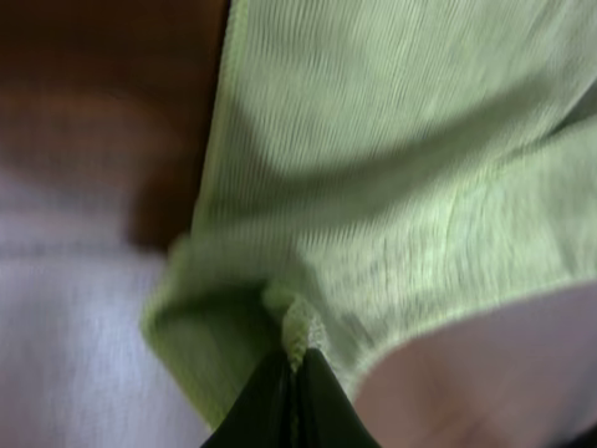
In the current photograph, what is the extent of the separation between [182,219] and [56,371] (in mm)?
68

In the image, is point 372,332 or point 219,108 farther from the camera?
point 372,332

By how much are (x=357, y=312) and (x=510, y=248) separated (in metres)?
0.108

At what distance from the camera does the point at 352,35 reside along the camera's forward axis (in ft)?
0.450

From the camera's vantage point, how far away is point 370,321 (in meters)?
0.201

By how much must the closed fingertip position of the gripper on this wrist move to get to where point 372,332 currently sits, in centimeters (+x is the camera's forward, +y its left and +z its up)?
(11.0, -4.0, -2.1)

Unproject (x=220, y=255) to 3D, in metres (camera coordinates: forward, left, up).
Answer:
(0.133, 0.026, -0.010)

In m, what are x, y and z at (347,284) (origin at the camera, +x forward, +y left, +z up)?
(0.182, -0.022, -0.027)

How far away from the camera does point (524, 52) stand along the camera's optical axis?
0.605ft

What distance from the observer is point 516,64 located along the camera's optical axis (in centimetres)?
18.5

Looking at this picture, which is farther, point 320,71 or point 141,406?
point 141,406

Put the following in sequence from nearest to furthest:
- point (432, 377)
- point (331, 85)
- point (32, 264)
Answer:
point (32, 264), point (331, 85), point (432, 377)

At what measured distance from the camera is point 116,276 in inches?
5.23

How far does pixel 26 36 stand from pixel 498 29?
0.565 ft

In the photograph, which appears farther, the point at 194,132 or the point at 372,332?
the point at 372,332

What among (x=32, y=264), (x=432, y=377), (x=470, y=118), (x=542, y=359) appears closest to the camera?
(x=32, y=264)

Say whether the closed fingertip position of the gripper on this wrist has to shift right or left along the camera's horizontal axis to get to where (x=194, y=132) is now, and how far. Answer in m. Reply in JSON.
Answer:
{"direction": "left", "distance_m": 0.030}

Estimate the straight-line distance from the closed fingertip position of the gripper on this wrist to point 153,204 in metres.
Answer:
0.069

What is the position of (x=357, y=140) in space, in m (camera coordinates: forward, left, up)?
(0.158, -0.023, 0.033)

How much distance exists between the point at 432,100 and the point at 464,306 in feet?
0.419

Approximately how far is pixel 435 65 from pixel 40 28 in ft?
0.446

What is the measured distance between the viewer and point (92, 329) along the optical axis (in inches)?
5.35

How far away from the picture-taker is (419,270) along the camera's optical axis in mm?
204

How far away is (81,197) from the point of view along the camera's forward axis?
0.118 metres

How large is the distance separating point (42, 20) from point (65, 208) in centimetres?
5.0

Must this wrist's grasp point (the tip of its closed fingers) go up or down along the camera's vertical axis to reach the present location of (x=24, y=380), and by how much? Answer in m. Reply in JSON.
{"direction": "down", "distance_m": 0.018}

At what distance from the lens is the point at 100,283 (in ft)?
0.430
